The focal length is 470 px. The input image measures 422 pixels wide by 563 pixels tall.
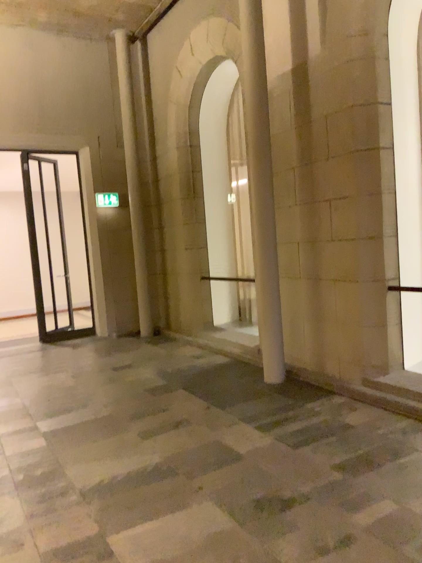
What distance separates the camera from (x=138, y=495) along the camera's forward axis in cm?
276

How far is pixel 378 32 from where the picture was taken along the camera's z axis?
403cm

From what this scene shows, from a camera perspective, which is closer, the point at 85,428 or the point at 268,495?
the point at 268,495

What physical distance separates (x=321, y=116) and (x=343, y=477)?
3.19 metres

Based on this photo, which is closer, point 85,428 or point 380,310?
point 85,428

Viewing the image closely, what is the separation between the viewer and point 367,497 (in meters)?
2.57

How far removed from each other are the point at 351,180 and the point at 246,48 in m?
1.61

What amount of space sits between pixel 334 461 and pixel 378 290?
1.79 meters

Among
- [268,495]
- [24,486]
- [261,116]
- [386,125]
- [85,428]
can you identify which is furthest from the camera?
[261,116]

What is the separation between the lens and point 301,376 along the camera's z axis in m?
4.99

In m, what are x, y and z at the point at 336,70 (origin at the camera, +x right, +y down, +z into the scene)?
(1.15, -1.86, 4.27)

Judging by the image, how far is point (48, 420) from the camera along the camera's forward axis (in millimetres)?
4113

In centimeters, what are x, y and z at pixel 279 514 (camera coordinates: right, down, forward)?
(36, 126, 246)

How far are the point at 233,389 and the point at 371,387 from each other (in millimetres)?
1293

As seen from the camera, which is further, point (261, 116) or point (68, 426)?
point (261, 116)

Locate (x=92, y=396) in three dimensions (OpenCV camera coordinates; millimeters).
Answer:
(-1182, 1209, 4703)

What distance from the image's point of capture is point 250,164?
4508 mm

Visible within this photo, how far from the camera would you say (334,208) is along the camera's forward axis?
4.45 m

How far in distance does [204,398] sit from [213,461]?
1290mm

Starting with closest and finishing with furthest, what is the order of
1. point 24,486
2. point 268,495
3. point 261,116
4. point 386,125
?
point 268,495 → point 24,486 → point 386,125 → point 261,116

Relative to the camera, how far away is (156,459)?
3213 millimetres

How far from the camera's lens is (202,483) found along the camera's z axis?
2840 millimetres

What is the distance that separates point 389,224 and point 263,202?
117 cm
